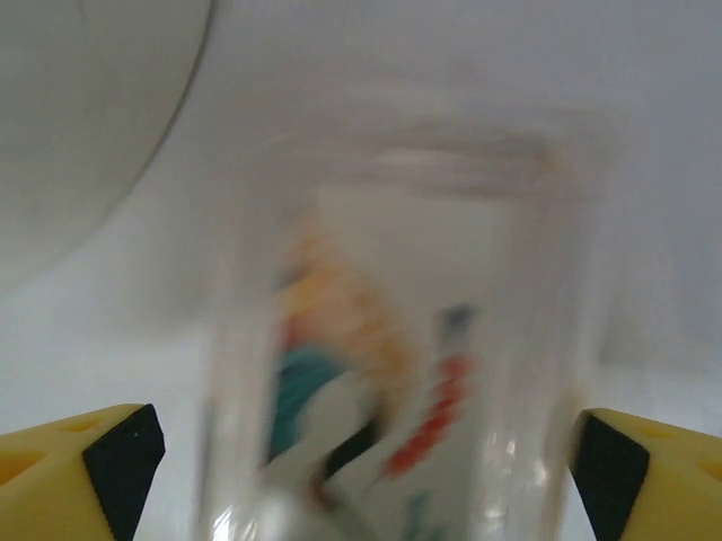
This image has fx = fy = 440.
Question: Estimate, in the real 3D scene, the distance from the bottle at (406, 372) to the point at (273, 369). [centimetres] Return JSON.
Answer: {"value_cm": 3.5}

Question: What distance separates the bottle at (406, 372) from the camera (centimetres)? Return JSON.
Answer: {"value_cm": 11.2}

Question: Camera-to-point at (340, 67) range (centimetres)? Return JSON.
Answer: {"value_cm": 10.6}

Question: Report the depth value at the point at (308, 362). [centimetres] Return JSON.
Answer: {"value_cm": 11.6}

